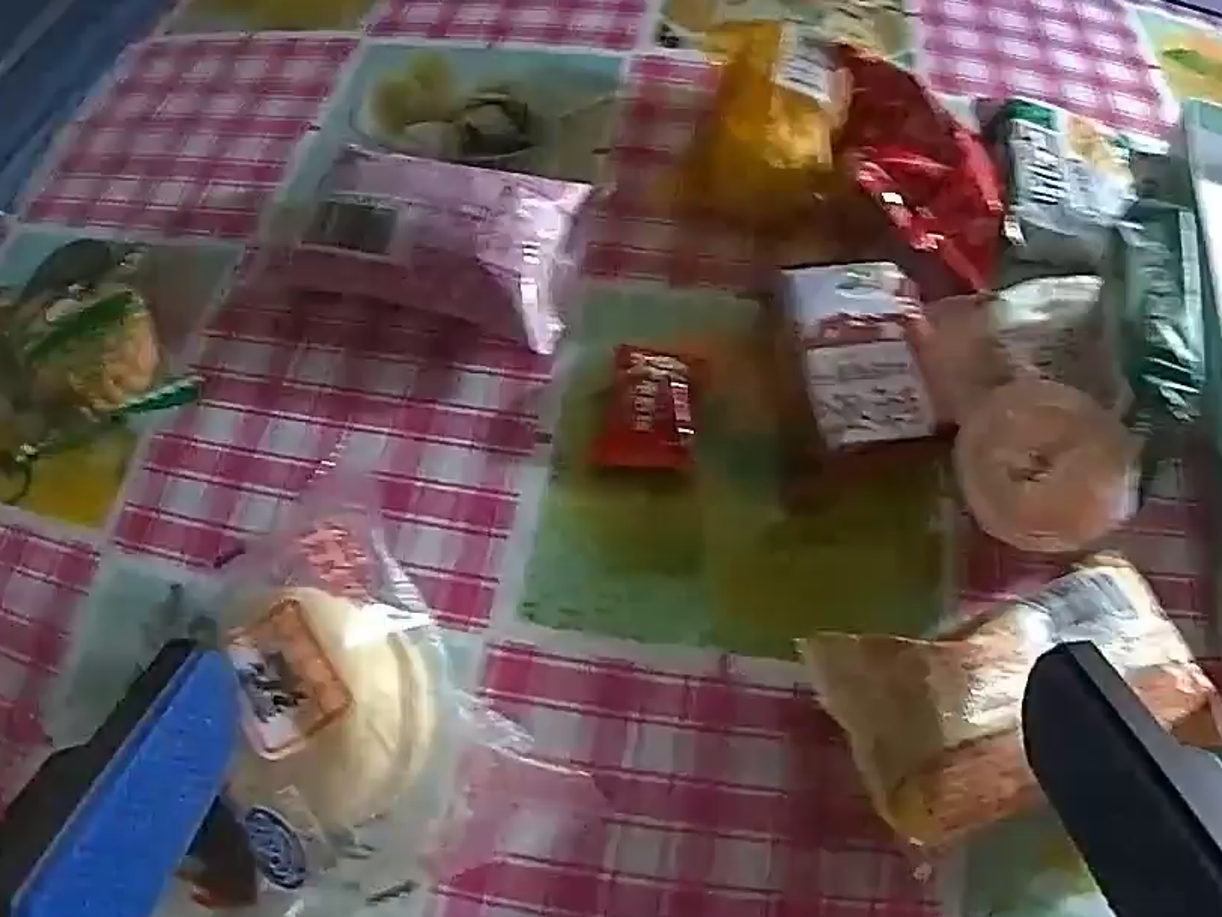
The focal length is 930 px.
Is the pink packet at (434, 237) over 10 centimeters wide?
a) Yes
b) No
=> b) No
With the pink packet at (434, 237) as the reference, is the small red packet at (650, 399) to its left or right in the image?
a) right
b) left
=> a) right
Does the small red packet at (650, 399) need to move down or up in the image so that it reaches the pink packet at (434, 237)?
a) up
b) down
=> a) up
